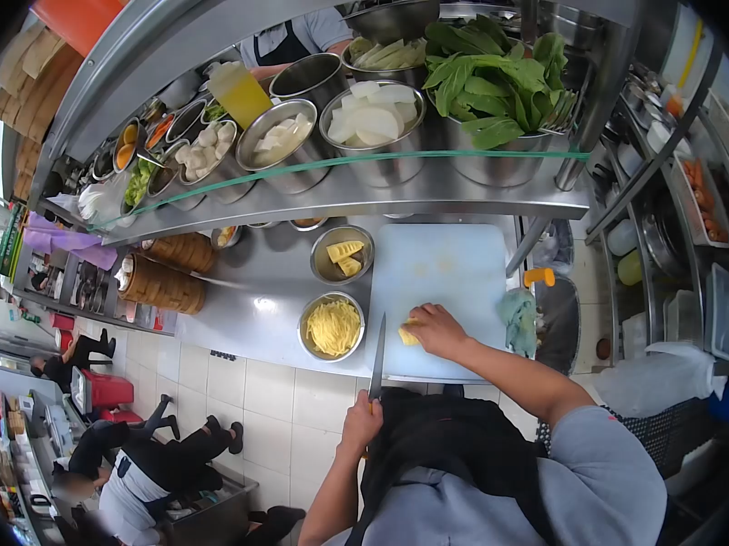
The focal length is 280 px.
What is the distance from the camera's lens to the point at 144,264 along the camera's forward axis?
67.5cm

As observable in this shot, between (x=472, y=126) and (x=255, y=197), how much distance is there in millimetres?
363

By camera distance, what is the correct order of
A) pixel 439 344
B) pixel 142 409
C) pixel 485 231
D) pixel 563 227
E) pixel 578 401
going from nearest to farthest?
pixel 578 401 → pixel 439 344 → pixel 485 231 → pixel 563 227 → pixel 142 409

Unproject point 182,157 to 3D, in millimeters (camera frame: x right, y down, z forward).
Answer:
(-286, -186, 348)

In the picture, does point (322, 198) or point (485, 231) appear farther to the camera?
point (485, 231)

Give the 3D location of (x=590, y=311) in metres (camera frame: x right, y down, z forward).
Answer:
(1.301, 0.209, 1.217)

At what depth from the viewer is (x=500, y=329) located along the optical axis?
1.975 ft

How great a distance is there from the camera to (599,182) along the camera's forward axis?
116.5 centimetres

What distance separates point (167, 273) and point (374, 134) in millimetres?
827

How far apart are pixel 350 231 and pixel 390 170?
0.414 meters

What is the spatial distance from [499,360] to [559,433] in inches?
8.58

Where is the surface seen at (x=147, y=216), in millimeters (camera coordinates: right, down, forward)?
(-538, -146, 532)

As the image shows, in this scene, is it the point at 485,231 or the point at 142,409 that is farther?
the point at 142,409

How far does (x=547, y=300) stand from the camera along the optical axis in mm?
1104

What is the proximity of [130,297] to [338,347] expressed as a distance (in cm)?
65.5

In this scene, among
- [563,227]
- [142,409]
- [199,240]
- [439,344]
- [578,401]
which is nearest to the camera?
[578,401]

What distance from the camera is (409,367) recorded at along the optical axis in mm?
640

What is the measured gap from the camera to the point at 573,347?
829mm

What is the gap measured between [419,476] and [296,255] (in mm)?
693

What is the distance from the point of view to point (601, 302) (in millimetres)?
1120

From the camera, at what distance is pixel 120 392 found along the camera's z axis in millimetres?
1721

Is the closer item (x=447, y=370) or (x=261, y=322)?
(x=447, y=370)

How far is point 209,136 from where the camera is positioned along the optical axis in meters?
0.343
